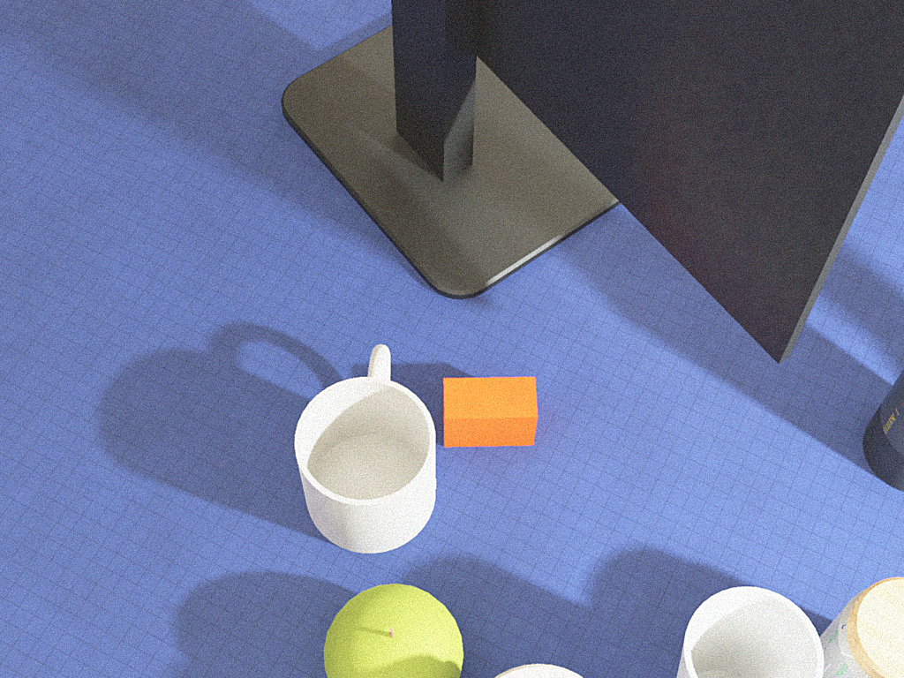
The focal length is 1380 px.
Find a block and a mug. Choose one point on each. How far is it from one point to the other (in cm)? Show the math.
Block: pixel (489, 411), depth ≈ 83.1 cm
Mug: pixel (367, 461), depth ≈ 85.4 cm
Offset across the image ≈ 8.1 cm
Depth offset = 85.4 − 83.1 = 2.3 cm
Total distance = √(offset across the image² + depth offset²) = √(8.1² + 2.3²) = 8.4 cm
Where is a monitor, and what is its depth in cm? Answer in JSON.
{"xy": [644, 109], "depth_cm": 72.7}
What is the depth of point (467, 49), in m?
0.845
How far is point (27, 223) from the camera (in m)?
0.941
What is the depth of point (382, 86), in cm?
98.8
